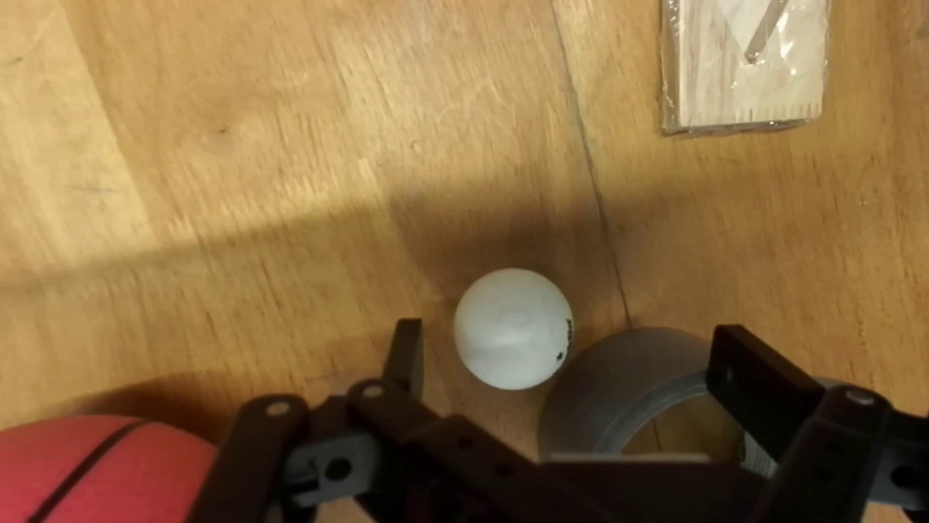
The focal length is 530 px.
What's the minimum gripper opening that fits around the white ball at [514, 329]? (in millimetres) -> It's about 38 mm across.
